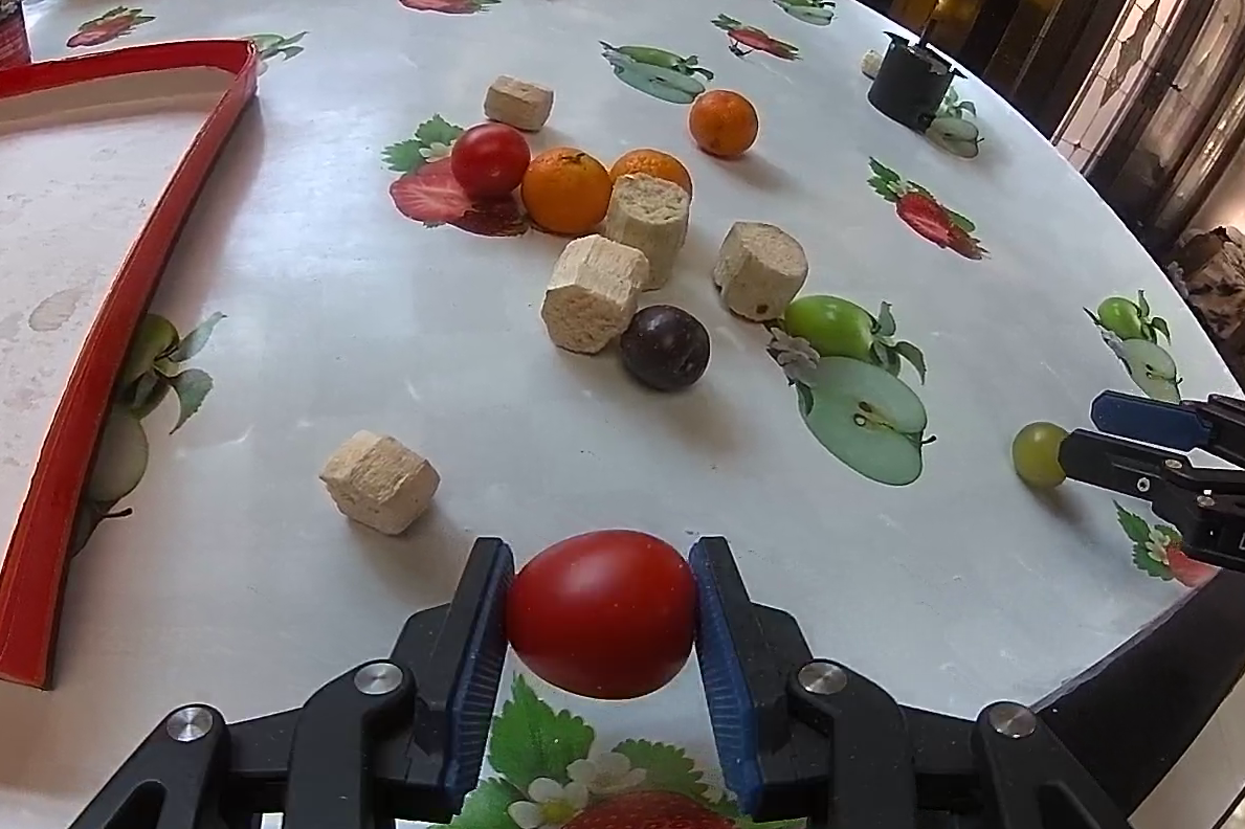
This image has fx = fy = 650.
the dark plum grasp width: 2.7 centimeters
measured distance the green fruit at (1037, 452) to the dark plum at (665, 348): 15.6 centimeters
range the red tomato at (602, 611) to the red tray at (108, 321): 15.5 centimeters
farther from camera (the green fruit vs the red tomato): the green fruit
